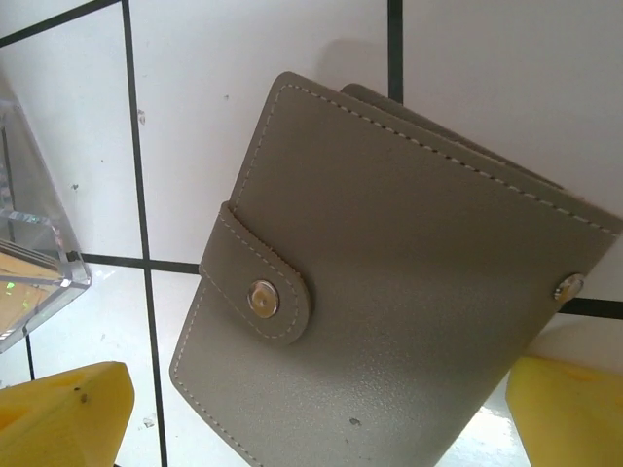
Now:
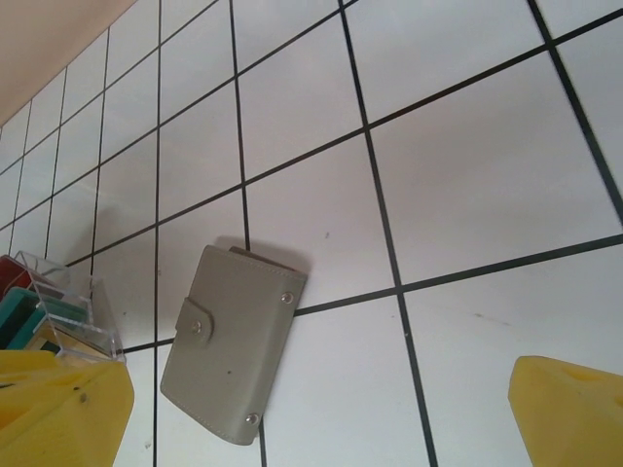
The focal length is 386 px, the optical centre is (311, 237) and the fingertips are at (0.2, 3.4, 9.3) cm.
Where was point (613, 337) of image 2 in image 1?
out of view
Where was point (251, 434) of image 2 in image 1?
out of view
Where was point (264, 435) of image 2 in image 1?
out of view
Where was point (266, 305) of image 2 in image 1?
[496, 291]
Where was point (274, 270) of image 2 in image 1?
[531, 194]
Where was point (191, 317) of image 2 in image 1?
[248, 270]
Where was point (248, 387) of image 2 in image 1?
out of view
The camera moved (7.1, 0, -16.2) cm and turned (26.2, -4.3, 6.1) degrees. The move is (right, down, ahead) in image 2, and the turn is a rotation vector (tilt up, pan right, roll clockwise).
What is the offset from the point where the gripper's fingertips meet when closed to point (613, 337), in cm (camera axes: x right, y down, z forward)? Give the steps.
In image 1: out of view, so can't triangulate
Estimated depth ≈ 14.8 cm
Right of the camera ≈ 11.8 cm
Down from the camera ≈ 3.9 cm
From the fingertips = (right, down, depth) - fingertips = (11.8, 3.9, 14.8) - (0.2, 3.4, 9.3) = (11.6, 0.5, 5.5) cm
Would the fingertips close on that exact spot? no
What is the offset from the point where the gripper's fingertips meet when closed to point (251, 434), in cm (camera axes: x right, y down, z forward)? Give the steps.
In image 1: out of view, so can't triangulate
Estimated depth ≈ 22.0 cm
Right of the camera = (x - centre x) · depth / focal length = (251 - 311) · 22.0 / 386 = -3.4 cm
Down from the camera = (y - centre y) · depth / focal length = (434 - 237) · 22.0 / 386 = 11.2 cm
From the fingertips = (right, down, depth) - fingertips = (-3.4, 11.2, 22.0) - (0.2, 3.4, 9.3) = (-3.6, 7.8, 12.7) cm
Would the fingertips close on that exact spot? no
